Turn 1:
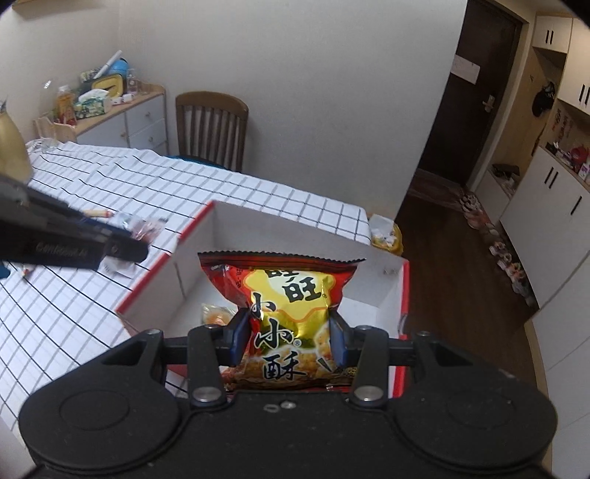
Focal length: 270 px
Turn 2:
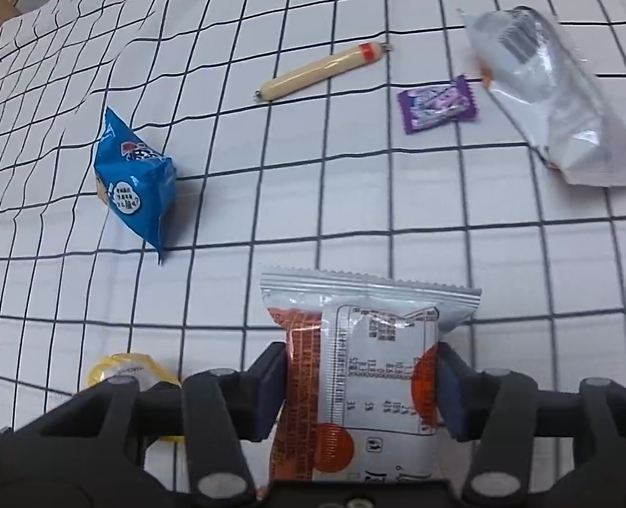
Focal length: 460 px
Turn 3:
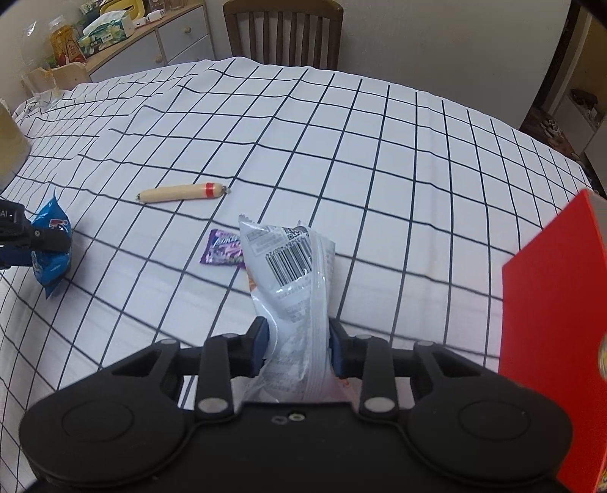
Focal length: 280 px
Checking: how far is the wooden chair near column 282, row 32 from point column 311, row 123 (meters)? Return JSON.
{"value_m": 0.836}
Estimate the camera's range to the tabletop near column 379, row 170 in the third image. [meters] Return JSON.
{"value_m": 0.245}
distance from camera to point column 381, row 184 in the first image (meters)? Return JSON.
{"value_m": 1.269}
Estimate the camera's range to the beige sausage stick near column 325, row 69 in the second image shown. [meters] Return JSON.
{"value_m": 0.279}
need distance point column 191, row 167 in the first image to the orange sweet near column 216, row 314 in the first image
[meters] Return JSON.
{"value_m": 0.455}
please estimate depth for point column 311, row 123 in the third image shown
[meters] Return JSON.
{"value_m": 0.280}
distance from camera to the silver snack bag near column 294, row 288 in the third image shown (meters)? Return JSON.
{"value_m": 0.136}
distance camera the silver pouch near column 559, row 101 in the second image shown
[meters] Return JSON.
{"value_m": 0.211}
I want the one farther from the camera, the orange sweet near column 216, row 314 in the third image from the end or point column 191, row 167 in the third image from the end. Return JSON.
{"value": "point column 191, row 167 in the third image from the end"}
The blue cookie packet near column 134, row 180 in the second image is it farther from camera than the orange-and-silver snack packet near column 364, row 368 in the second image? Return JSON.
{"value": true}
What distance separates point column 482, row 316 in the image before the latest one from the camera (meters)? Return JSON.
{"value_m": 0.208}
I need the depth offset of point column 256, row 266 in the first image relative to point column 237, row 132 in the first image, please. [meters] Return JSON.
{"value_m": -1.015}
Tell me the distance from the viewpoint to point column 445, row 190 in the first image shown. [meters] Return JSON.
{"value_m": 2.463}
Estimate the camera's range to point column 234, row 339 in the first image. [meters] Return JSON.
{"value_m": 0.100}
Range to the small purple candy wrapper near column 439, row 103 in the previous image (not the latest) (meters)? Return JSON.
{"value_m": 0.244}
